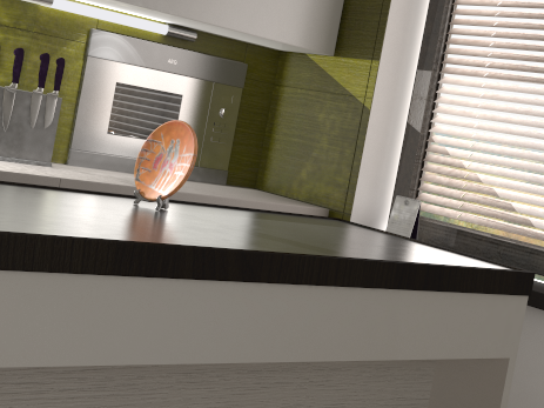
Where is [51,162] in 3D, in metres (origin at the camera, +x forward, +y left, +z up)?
(3.53, 0.73, 0.14)

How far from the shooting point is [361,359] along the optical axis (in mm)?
1996

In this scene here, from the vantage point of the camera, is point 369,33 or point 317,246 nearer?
point 317,246

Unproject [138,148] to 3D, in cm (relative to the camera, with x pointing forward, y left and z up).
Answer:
(372, 47, 20)

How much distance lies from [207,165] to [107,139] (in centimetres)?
43

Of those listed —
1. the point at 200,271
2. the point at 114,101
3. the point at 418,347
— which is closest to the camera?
the point at 200,271

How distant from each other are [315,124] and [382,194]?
369 mm

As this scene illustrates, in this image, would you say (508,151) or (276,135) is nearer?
(508,151)

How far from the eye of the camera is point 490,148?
3.45 metres

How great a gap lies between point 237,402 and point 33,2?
173 centimetres

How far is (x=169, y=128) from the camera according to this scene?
226 centimetres

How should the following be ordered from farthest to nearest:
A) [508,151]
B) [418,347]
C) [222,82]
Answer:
1. [222,82]
2. [508,151]
3. [418,347]

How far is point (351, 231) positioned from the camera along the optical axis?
2.54 metres

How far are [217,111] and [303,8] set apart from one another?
52cm

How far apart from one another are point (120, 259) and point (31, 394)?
348 mm

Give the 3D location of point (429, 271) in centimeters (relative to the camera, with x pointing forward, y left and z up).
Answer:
(207, -31, -13)

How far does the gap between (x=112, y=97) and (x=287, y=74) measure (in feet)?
2.38

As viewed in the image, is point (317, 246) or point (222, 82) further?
point (222, 82)

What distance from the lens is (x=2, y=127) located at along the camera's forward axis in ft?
10.7

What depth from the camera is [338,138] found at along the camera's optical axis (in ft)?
12.3

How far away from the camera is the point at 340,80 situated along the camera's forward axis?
12.3 feet

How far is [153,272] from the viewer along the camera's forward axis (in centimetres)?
166

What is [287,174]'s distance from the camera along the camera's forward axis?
3943 millimetres
